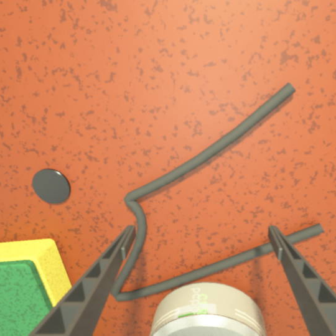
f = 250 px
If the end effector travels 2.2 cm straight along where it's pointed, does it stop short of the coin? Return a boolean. true
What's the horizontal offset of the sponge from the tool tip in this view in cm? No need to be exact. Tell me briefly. 12 cm left, more or less.
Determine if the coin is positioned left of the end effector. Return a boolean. true
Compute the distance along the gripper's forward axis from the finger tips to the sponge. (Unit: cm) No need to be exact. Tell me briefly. 1 cm forward.
